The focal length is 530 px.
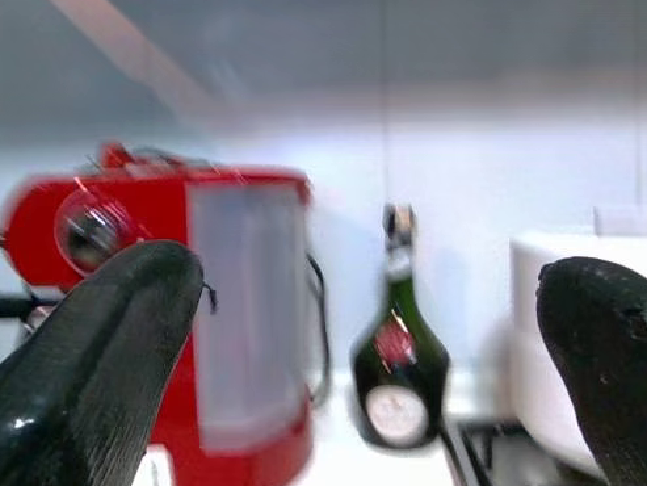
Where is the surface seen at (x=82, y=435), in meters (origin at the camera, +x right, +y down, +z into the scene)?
(-0.027, 0.022, 0.061)

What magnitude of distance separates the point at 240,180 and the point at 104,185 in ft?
0.345

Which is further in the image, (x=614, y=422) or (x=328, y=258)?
(x=328, y=258)

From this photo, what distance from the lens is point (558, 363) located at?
0.316ft

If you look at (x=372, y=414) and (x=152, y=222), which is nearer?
(x=152, y=222)

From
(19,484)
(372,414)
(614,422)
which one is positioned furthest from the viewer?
(372,414)

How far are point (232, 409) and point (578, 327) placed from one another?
1.255 ft

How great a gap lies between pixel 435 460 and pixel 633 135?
1.325 feet

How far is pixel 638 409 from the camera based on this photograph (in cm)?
7.2

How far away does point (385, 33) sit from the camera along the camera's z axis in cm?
60.0

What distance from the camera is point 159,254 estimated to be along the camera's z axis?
88 mm

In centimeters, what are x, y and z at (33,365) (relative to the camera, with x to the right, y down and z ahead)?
(-3.3, 1.4, 6.2)

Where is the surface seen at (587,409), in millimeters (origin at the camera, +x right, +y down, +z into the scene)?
(42, 27, 86)

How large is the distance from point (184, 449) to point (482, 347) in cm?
33.5

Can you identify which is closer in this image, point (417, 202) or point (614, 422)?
point (614, 422)

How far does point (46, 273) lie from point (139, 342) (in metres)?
0.407

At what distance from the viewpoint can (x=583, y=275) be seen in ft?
0.287

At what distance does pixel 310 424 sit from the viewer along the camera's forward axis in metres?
0.503

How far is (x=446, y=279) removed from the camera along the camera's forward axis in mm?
597

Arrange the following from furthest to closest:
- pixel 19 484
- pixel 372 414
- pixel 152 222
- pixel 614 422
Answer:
1. pixel 372 414
2. pixel 152 222
3. pixel 614 422
4. pixel 19 484

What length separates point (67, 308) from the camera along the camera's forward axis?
0.071 metres

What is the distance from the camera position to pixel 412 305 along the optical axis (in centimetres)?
53.5

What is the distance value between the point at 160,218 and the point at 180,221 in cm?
1.6
